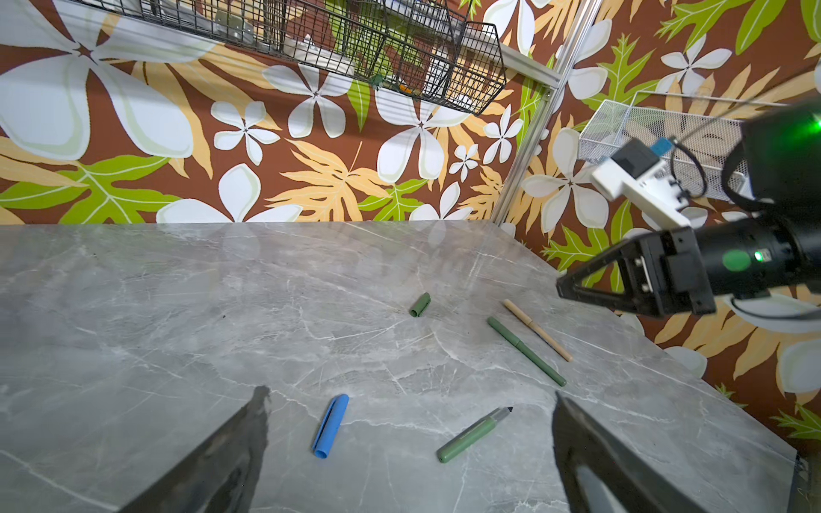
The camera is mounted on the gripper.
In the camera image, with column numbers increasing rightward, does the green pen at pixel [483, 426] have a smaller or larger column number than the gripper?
larger

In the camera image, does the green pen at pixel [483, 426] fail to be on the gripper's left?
yes

